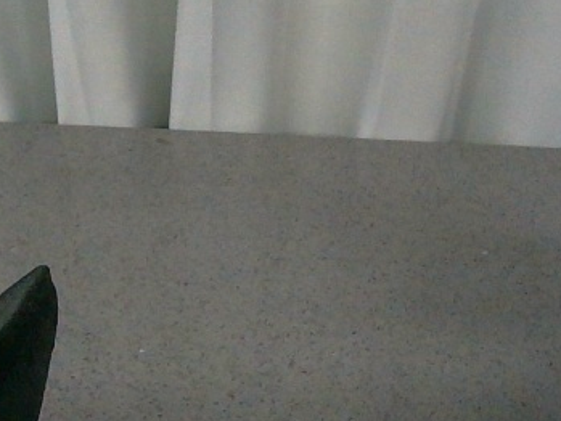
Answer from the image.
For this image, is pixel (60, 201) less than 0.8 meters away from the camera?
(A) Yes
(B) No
(A)
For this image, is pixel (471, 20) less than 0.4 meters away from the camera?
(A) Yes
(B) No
(B)
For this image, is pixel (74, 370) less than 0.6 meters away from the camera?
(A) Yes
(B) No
(A)
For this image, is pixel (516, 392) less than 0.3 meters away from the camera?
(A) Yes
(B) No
(B)
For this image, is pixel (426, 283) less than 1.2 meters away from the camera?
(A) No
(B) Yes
(B)
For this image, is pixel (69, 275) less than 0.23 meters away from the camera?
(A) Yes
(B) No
(B)
